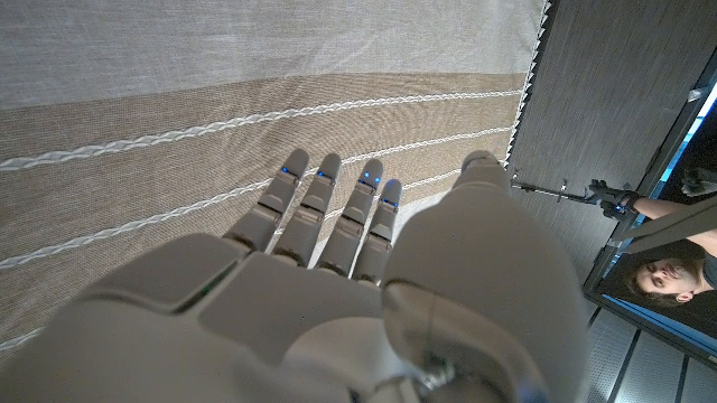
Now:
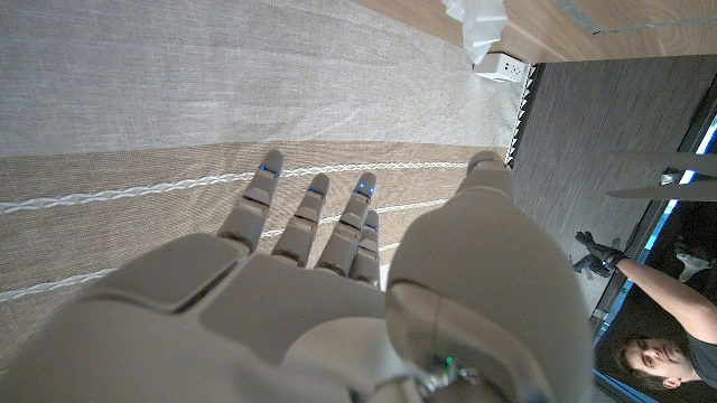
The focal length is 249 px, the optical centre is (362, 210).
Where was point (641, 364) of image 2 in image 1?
[652, 286]
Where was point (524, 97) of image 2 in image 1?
[545, 12]
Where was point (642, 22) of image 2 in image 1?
out of view
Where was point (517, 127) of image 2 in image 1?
[536, 48]
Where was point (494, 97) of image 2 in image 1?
[512, 15]
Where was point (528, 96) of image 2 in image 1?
[549, 11]
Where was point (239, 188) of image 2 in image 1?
[265, 128]
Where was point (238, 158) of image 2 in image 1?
[261, 97]
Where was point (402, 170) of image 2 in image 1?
[420, 104]
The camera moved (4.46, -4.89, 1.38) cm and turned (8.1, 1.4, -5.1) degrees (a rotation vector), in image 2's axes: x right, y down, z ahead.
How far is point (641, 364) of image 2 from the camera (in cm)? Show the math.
Same point in image 1: (652, 286)
Lens distortion: small, but non-square pixels can throw off triangulation
Depth by eye ≈ 144.6 cm
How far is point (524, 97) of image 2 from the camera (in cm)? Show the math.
Same point in image 1: (545, 12)
Lens distortion: small, but non-square pixels can throw off triangulation
Depth by eye ≈ 85.8 cm
